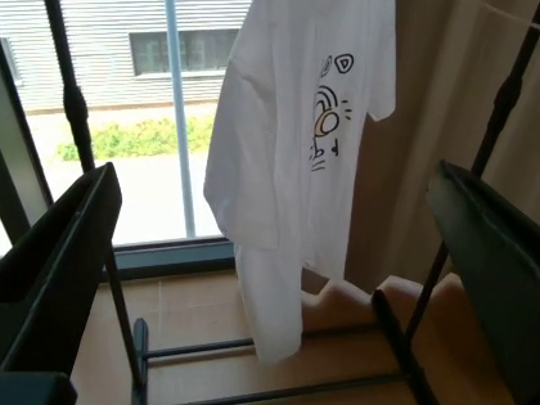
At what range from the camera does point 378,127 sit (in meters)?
1.03

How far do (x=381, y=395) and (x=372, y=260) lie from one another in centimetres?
38.1

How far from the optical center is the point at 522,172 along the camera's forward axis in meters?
1.18

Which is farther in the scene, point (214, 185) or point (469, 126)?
point (469, 126)

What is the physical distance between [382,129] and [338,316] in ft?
2.11

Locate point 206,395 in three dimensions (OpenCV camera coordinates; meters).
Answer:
(-0.172, 0.526, 1.140)

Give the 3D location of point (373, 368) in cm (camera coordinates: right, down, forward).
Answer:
(29.9, 47.9, 123.0)

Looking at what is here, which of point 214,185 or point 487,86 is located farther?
point 487,86

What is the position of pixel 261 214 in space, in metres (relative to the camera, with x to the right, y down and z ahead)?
(-0.010, 0.015, 0.560)

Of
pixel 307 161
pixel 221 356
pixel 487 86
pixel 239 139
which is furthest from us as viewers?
pixel 221 356

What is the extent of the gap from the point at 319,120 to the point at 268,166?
28.1 centimetres

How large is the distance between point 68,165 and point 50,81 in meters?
0.27

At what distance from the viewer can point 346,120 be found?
30.62 inches

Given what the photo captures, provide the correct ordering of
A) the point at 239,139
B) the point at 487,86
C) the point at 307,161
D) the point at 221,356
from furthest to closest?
the point at 221,356 > the point at 487,86 > the point at 307,161 > the point at 239,139

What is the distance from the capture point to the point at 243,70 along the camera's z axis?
0.44m

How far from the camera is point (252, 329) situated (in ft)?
2.73

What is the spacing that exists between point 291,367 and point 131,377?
44.9 centimetres

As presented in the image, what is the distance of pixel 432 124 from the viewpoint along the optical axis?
99.3 cm

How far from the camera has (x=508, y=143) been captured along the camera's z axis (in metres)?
1.10

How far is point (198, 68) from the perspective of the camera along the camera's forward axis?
1.13m

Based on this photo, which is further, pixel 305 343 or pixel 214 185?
pixel 305 343

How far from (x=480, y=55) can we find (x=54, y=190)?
3.983ft

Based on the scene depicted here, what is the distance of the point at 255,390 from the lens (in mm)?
1159
